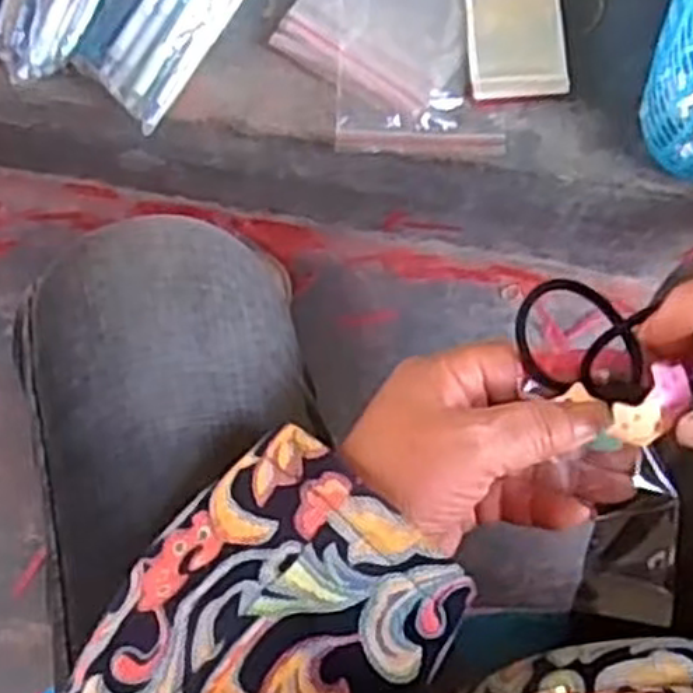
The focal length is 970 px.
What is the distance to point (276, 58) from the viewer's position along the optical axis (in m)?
0.718

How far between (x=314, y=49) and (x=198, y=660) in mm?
507

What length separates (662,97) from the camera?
65.9cm

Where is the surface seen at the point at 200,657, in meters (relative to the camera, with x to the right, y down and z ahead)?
(-0.048, 0.102, 0.309)

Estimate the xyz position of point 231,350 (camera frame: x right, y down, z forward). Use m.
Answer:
(-0.046, 0.002, 0.380)

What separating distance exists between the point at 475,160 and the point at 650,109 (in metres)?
0.118

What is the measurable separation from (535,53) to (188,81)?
246mm

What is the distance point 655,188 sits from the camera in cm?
70.5

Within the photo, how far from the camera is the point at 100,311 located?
37.4 cm

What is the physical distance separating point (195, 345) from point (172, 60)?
1.245ft

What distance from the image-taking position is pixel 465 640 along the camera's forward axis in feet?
1.888

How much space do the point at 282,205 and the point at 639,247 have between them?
294 mm

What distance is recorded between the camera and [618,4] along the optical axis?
738 millimetres

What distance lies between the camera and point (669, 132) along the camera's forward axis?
2.141 feet

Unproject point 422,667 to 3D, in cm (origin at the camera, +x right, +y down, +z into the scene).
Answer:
(2.6, 11.0, 32.9)

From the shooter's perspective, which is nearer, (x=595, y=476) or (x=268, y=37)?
(x=595, y=476)

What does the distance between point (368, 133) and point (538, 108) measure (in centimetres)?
12.2

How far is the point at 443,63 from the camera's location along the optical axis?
2.352 ft

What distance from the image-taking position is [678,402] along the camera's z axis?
13.68 inches

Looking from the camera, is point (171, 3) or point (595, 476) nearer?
point (595, 476)
